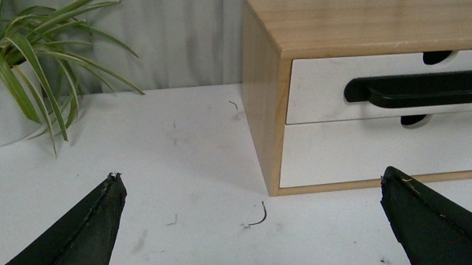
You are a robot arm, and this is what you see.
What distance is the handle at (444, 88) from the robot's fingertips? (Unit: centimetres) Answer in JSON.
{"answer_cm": 31.8}
